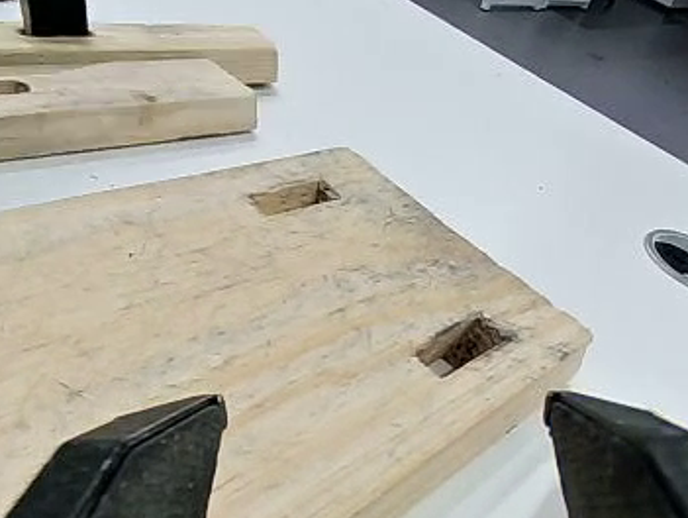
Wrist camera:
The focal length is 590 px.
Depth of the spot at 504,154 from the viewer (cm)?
37.2
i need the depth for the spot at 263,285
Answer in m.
0.187
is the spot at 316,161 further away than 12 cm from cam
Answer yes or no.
yes
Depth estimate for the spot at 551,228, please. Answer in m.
0.314
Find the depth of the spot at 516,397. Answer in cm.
17.5
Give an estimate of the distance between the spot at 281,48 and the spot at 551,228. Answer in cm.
21.2
